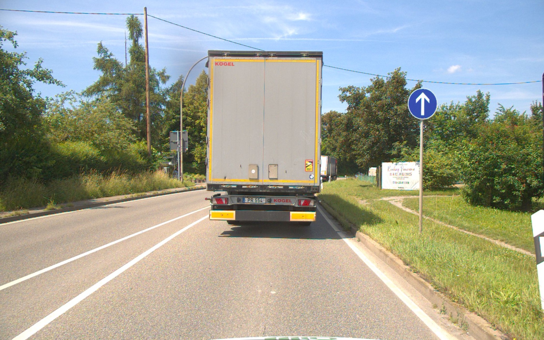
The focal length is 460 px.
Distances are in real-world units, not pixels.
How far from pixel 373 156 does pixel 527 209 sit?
18170mm

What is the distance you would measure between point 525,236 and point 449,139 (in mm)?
55694

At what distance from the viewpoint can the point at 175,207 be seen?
57.8 feet

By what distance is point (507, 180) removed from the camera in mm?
17029

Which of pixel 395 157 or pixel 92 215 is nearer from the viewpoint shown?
pixel 92 215

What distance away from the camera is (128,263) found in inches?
290

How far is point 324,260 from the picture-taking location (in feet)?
25.7

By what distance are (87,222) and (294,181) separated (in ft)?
20.3

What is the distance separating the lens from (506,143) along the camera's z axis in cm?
1777

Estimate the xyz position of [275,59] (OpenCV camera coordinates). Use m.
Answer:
(-0.01, -2.25, 10.03)

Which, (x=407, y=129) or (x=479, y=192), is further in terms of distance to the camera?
(x=407, y=129)

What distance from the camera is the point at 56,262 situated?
7420 mm

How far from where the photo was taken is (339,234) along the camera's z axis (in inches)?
425

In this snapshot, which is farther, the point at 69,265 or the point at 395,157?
the point at 395,157

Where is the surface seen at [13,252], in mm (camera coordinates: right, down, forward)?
(-4601, 1429, 8002)

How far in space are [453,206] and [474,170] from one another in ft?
5.99

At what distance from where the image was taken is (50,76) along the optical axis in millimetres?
15932

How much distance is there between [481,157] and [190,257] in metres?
14.1

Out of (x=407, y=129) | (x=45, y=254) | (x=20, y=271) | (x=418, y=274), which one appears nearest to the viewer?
(x=418, y=274)

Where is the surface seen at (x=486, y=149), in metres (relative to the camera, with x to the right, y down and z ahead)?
(9.01, -0.72, 19.64)

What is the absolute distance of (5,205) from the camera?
14556 mm

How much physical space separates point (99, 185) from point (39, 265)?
14957 millimetres

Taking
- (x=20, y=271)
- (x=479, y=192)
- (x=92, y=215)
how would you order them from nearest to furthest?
1. (x=20, y=271)
2. (x=92, y=215)
3. (x=479, y=192)
